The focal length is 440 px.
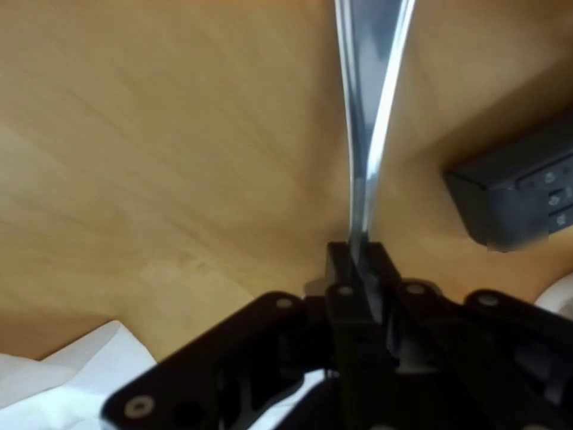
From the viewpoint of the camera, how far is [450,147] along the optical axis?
15.3cm

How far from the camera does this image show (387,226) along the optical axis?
17.3 centimetres

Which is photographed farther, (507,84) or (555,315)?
(507,84)

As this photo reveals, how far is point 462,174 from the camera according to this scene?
15.2 centimetres

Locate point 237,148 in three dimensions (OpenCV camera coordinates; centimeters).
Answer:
(-1.6, -2.2, 14.1)

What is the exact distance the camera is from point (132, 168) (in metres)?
0.14

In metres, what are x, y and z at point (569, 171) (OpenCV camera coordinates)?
(0.092, -0.014, 0.144)

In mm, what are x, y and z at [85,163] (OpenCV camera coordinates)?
(-63, -16, 137)

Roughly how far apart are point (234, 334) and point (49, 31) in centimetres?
9.0

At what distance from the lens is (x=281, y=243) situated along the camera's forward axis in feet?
0.56

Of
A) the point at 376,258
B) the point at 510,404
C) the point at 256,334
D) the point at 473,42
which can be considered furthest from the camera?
the point at 376,258

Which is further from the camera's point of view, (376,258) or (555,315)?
(376,258)

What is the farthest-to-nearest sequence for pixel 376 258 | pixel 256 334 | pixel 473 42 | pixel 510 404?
1. pixel 376 258
2. pixel 473 42
3. pixel 256 334
4. pixel 510 404

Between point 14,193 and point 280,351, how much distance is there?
0.10m

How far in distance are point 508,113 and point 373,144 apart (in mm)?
49

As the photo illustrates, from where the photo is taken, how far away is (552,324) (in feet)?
0.36

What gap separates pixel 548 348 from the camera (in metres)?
0.10

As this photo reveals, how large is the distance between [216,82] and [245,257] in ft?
0.24

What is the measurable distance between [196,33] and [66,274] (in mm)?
105

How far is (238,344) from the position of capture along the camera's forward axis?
10.2 centimetres

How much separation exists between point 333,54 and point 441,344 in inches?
3.25

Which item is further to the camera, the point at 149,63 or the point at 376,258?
the point at 376,258

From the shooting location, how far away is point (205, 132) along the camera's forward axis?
0.447 ft
